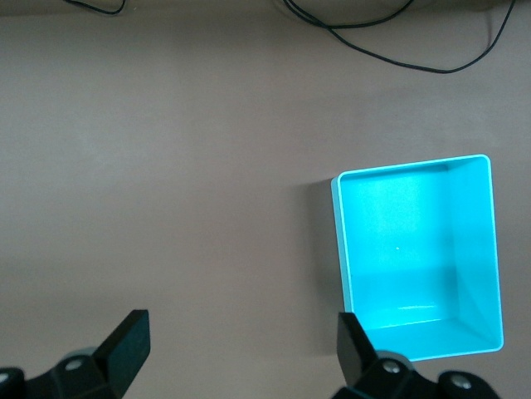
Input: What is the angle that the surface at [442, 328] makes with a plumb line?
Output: ~4°
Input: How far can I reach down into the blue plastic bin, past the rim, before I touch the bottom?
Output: ~9.5 centimeters
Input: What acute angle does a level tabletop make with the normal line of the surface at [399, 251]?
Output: ~90°
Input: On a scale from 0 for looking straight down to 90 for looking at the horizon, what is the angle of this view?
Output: ~4°
